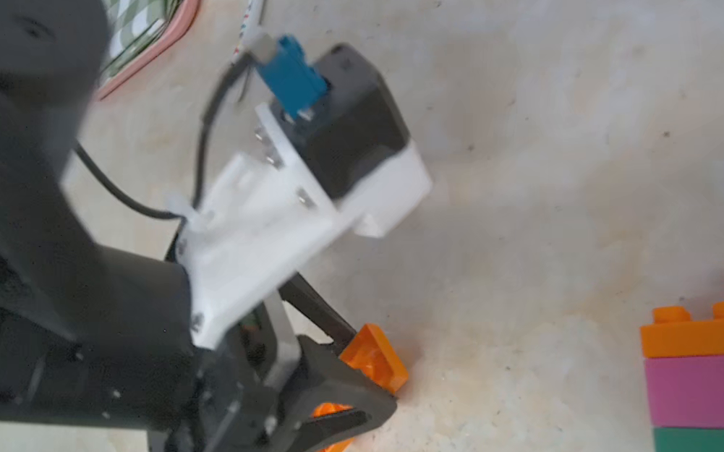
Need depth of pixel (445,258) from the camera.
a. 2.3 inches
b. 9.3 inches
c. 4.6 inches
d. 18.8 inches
b
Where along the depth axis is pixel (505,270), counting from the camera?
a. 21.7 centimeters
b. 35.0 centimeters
a
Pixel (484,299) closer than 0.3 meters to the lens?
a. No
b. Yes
b
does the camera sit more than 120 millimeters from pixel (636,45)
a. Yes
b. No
a
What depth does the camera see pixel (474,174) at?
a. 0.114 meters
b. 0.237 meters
b
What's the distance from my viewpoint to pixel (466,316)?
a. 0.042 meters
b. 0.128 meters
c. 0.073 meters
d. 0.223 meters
d
